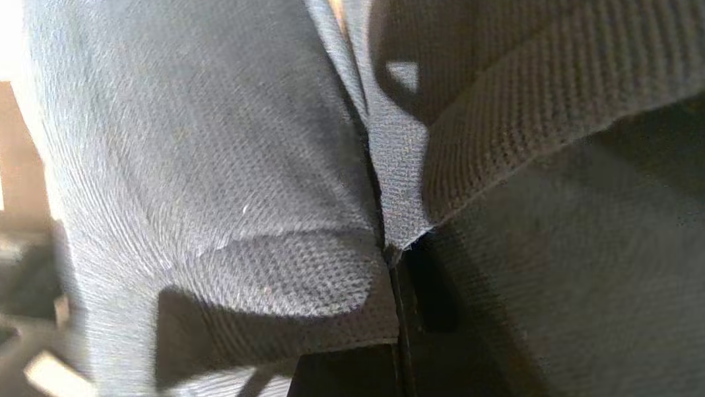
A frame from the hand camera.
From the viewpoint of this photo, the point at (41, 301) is 38.4 cm away.
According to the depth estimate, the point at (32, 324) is 31.6 cm from the camera.
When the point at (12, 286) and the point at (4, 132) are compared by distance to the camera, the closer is the point at (12, 286).
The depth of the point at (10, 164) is 43.8 cm.
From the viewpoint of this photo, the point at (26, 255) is 38.8 cm away.
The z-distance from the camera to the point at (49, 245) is 41.9 cm.
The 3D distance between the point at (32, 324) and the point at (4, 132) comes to 22.8 cm.
